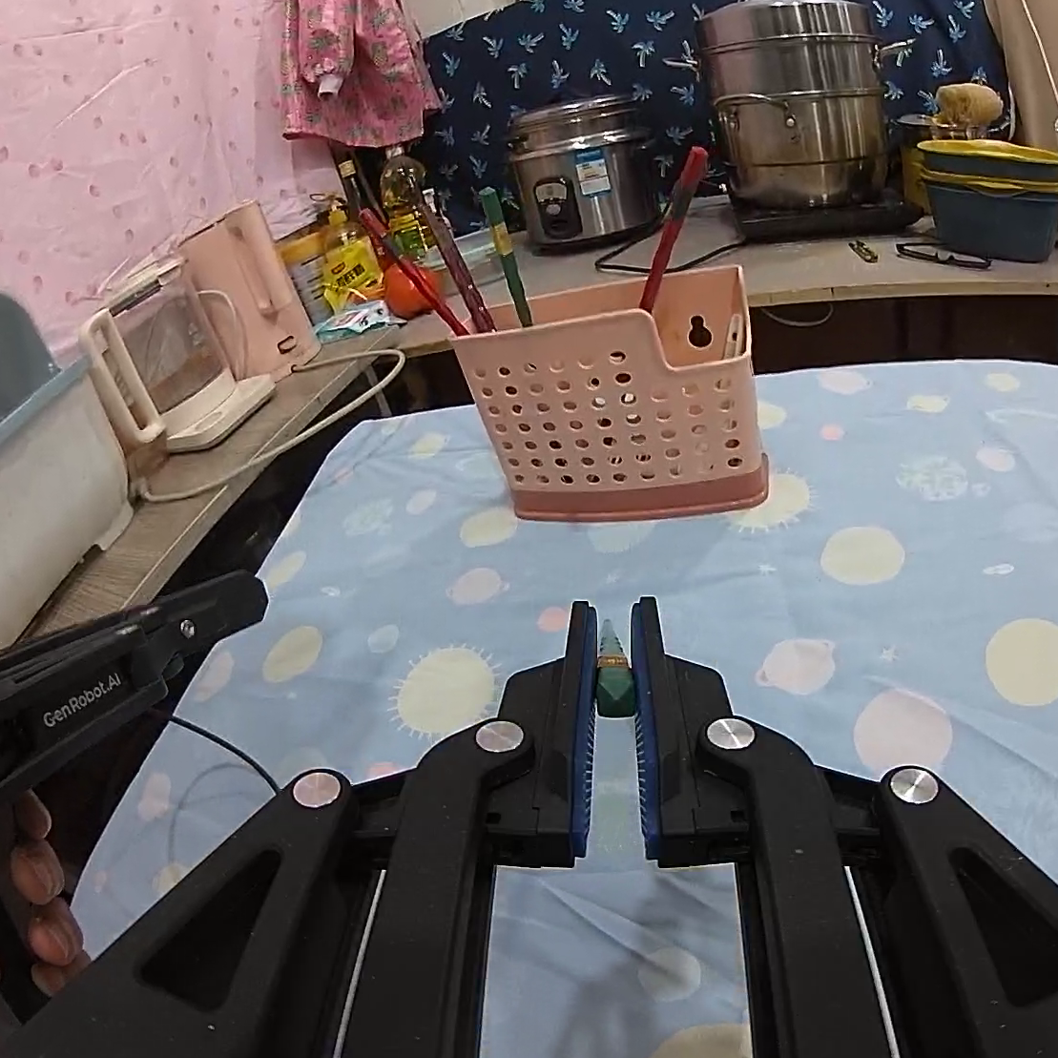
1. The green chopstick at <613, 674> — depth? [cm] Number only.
11.2
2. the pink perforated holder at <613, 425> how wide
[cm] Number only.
17.8
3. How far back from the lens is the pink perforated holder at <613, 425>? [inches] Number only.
14.4
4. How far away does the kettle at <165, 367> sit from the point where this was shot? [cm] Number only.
54.0
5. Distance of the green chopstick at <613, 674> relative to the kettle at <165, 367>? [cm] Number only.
70.2
